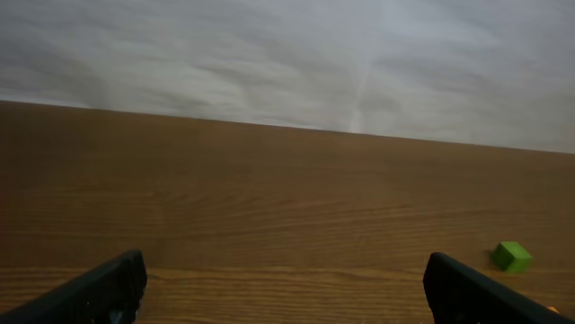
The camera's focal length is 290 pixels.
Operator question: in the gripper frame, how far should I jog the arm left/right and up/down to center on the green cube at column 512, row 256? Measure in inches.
It's 10.9 inches to the right and 7.3 inches down in the gripper's frame.
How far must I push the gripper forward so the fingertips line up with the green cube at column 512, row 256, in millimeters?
202 millimeters or so.
